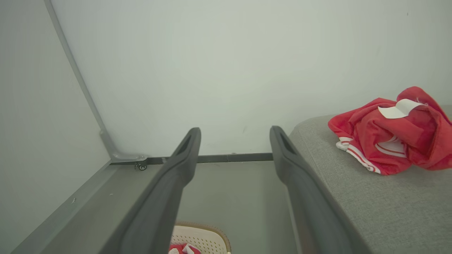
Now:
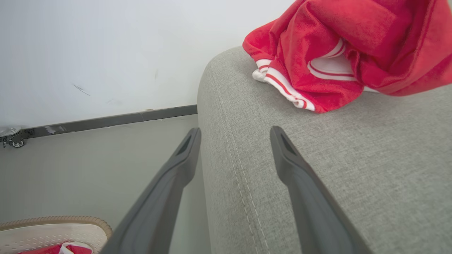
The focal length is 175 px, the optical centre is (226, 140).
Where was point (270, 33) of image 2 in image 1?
[349, 122]
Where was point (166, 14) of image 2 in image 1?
[261, 91]
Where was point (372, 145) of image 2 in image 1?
[416, 196]
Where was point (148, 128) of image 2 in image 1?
[231, 168]
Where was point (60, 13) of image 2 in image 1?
[195, 90]
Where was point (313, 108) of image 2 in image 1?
[379, 172]
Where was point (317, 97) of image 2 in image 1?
[382, 166]
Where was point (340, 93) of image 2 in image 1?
[396, 165]
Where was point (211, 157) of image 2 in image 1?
hidden
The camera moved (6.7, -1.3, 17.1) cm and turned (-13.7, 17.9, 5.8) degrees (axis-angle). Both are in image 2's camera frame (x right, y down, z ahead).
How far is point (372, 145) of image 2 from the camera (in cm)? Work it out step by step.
In image 1: (416, 196)
Lens distortion: too large to triangulate
Depth by eye ≈ 13.4 cm
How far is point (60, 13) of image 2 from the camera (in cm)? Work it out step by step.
In image 1: (195, 90)
Lens distortion: too large to triangulate
Depth by eye ≈ 44.2 cm
